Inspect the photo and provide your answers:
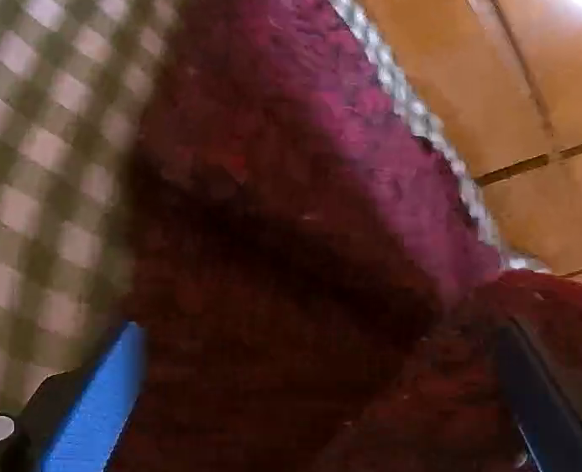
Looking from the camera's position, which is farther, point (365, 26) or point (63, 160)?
point (365, 26)

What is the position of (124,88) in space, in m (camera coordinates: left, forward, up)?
(0.079, 0.229, 0.068)

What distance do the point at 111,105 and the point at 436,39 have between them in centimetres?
39.9

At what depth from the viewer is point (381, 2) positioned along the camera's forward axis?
1.573 feet

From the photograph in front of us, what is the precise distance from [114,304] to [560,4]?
491 millimetres

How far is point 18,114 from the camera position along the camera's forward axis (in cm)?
18.0

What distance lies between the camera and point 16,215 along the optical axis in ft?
0.561

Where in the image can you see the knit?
[307, 301]

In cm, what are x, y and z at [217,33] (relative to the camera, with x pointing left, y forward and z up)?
(3.7, 24.0, 9.9)

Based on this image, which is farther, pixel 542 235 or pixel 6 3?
pixel 542 235

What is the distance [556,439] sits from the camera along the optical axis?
3.19 inches

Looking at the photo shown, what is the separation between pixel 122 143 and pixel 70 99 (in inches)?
1.24

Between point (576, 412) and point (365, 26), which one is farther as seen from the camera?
point (365, 26)

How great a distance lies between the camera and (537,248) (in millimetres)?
815

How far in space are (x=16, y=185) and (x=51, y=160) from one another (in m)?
0.021

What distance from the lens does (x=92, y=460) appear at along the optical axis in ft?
0.290

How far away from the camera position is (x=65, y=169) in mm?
193

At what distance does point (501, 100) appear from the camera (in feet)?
1.837
